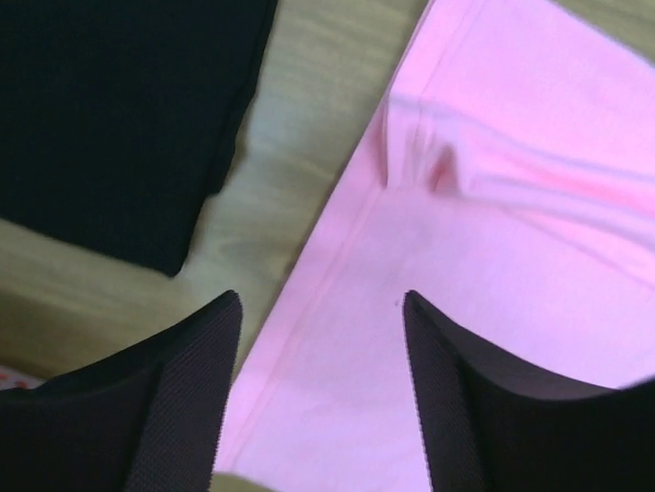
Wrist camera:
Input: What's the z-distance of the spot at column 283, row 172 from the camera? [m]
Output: 0.225 m.
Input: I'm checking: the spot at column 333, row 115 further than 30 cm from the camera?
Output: No.
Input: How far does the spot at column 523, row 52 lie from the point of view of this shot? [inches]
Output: 8.7 in.
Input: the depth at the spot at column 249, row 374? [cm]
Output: 24.4 cm.
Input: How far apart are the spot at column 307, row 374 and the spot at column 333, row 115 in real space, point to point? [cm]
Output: 14.3 cm.
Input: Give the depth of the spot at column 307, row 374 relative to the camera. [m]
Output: 0.246 m.
